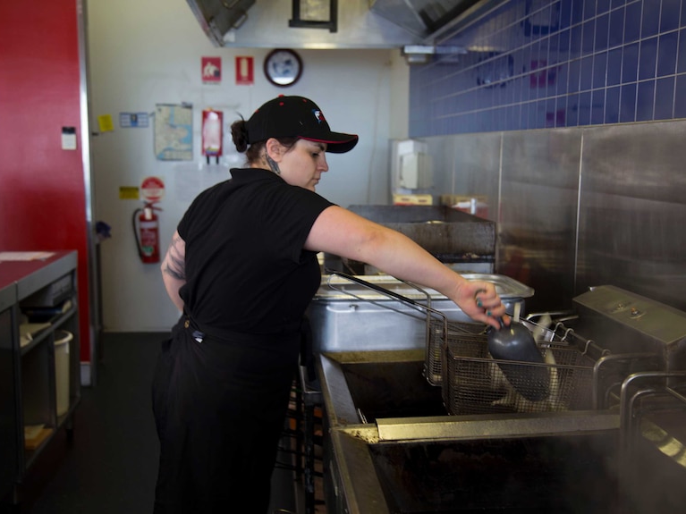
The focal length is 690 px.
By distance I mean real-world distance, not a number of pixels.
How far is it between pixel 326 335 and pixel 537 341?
0.62 m

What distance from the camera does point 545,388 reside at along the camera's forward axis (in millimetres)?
1595

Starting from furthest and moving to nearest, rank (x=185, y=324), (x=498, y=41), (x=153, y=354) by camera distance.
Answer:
(x=153, y=354)
(x=498, y=41)
(x=185, y=324)

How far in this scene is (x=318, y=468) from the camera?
2.97 meters

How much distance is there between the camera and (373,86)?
5.63 metres

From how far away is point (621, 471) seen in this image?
4.78ft

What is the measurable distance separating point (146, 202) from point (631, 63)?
4.28 m

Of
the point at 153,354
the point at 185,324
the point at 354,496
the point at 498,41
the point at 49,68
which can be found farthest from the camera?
the point at 153,354

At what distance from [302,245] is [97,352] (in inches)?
132

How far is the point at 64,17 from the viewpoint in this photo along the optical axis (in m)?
4.09

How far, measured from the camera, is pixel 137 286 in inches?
223

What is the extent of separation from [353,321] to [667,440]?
94 cm

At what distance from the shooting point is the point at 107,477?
3.15 metres

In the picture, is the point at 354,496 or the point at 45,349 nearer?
the point at 354,496

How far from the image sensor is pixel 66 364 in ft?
11.5

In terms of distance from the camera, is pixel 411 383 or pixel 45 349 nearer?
pixel 411 383

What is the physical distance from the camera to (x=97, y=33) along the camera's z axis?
210 inches

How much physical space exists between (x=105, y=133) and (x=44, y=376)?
275 centimetres

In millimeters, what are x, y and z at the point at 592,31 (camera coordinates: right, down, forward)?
(789, -712, 2207)

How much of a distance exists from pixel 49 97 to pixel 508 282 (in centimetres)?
316

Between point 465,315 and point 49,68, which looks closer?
point 465,315

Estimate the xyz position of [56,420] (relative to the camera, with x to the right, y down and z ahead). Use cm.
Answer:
(-137, 78, 329)

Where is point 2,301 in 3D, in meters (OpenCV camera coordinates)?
(-1.29, 0.17, 2.61)
